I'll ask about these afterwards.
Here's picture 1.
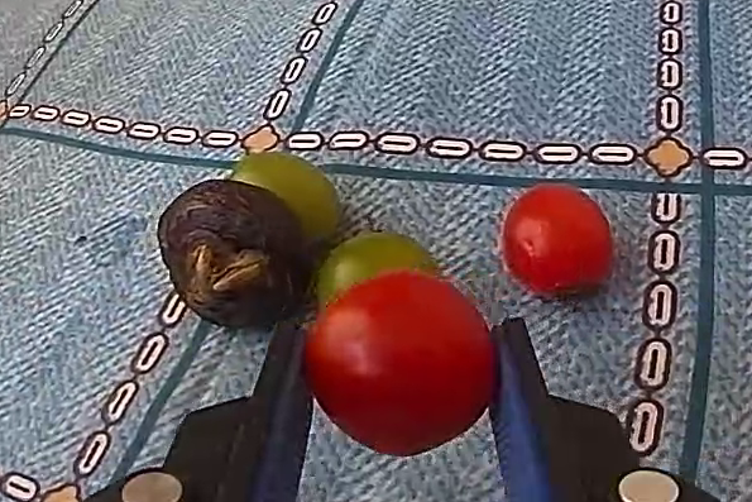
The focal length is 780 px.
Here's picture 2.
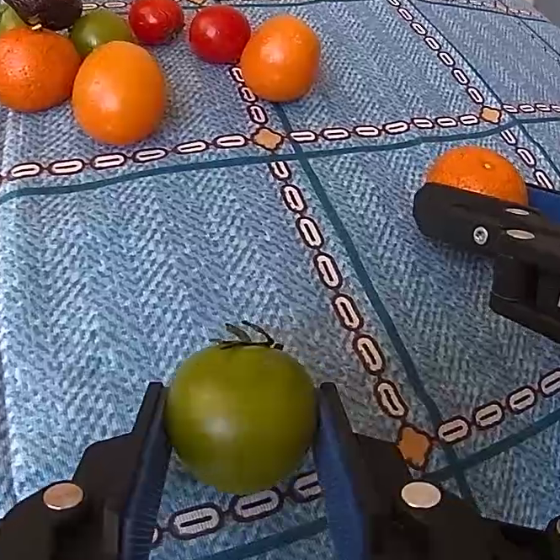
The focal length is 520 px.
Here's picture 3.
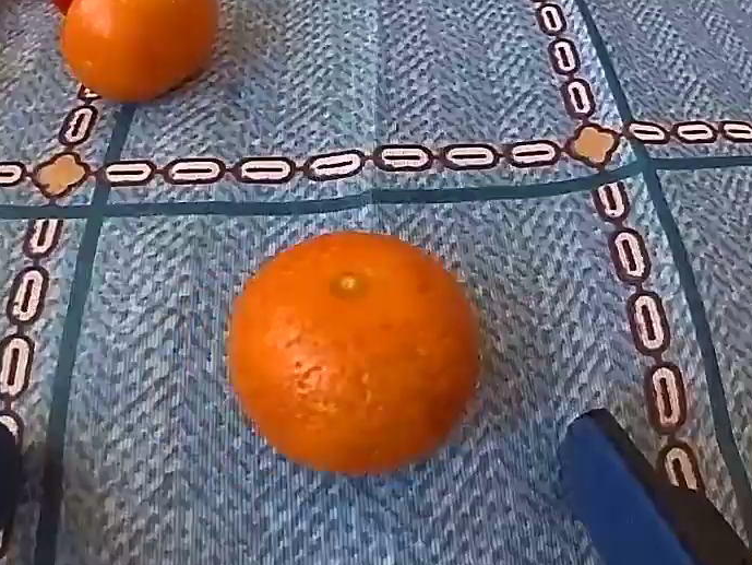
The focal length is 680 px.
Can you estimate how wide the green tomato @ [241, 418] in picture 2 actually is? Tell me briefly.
The width of the green tomato @ [241, 418] in picture 2 is 0.034 m.
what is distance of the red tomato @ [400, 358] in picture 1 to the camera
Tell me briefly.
The red tomato @ [400, 358] in picture 1 appears at a camera distance of 0.108 m.
